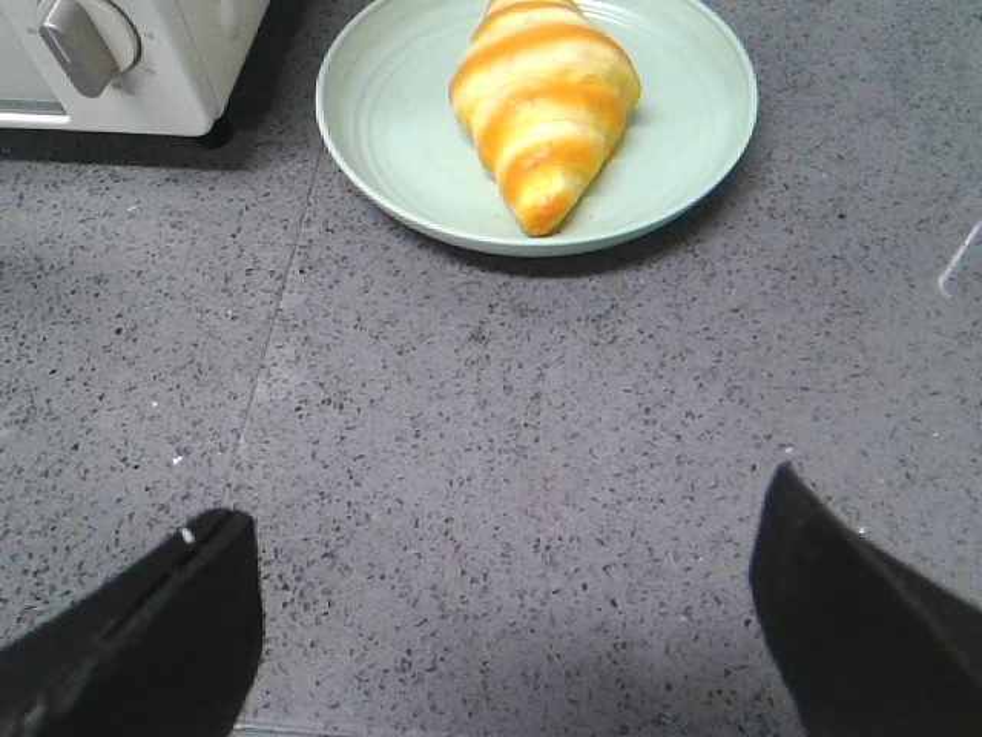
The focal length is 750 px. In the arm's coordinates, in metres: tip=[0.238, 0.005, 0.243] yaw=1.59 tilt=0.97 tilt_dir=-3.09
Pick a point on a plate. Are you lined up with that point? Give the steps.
Plate: at (393, 134)
Spot straight below the gripper: (526, 716)
Offset right in the image ≈ -0.053 m
Offset up in the image ≈ 0.252 m
Image right, in the arm's axes = (cos(yaw), sin(yaw)) = (cos(1.59), sin(1.59)) = (-0.019, 1.000)
Image up, in the arm's axes = (-sin(yaw), cos(yaw)) = (-1.000, -0.019)
Move = offset right · image right + offset up · image up = -0.053 · (-0.019, 1.000) + 0.252 · (-1.000, -0.019) = (-0.251, -0.058) m
Target = tip + move = (0.238, 0.005) + (-0.251, -0.058) = (-0.013, -0.053) m
Distance to move = √((-0.251)² + (-0.058)²) = 0.258 m
Lined up (within 0.02 m)? 0.258 ≥ 0.02, so no
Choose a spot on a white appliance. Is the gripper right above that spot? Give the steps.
White appliance: at (86, 65)
Spot straight below the gripper: (526, 716)
Offset right in the image ≈ -0.154 m
Offset up in the image ≈ 0.212 m
Image right, in the arm's axes = (cos(yaw), sin(yaw)) = (cos(1.59), sin(1.59)) = (-0.019, 1.000)
Image up, in the arm's axes = (-sin(yaw), cos(yaw)) = (-1.000, -0.019)
Move = offset right · image right + offset up · image up = -0.154 · (-0.019, 1.000) + 0.212 · (-1.000, -0.019) = (-0.209, -0.158) m
Target = tip + move = (0.238, 0.005) + (-0.209, -0.158) = (0.029, -0.153) m
Distance to move = √((-0.209)² + (-0.158)²) = 0.262 m
Lined up (within 0.02 m)? 0.262 ≥ 0.02, so no
